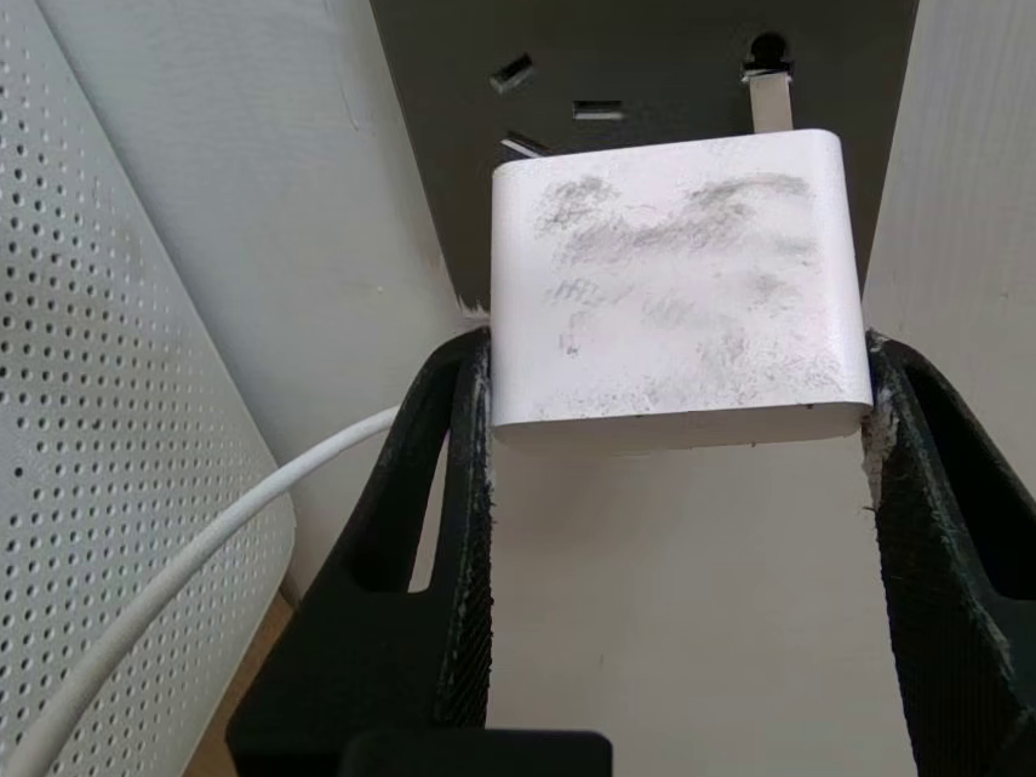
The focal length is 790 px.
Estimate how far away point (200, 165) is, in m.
0.176
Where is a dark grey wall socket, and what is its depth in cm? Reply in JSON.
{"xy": [565, 46], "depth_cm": 13.6}
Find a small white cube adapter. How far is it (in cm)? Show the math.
Position in the image: (677, 329)
Endpoints: (491, 315), (856, 279)
Span in pixels = sqrt((856 - 491)^2 + (315 - 279)^2) = 367 px
True span: about 5.7 cm
Distance = focal length * true span / span in pixels = 790 * 5.7 / 367 = 12.3 cm
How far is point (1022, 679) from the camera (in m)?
0.076
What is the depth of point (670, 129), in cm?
14.7
